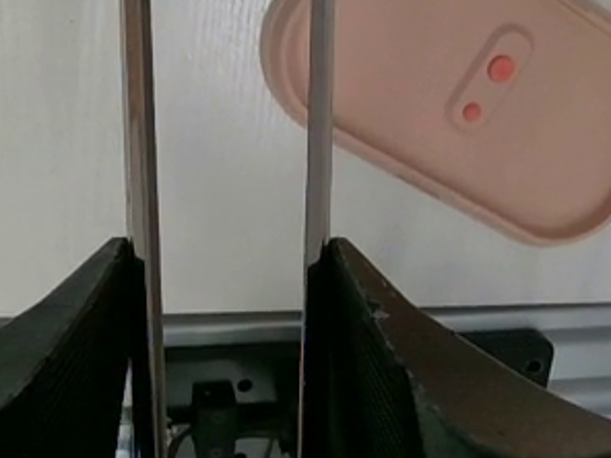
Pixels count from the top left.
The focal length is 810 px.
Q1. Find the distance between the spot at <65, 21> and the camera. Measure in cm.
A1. Roughly 28.6 cm from the viewpoint.

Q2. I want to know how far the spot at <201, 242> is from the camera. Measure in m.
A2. Roughly 0.343 m from the viewpoint.

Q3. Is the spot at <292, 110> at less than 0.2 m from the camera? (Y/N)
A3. N.

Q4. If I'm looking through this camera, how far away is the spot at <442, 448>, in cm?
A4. About 6.5 cm from the camera.

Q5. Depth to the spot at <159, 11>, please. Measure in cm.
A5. 29.3 cm.

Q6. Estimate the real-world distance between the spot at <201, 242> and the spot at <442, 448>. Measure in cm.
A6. It comes to 28.3 cm.

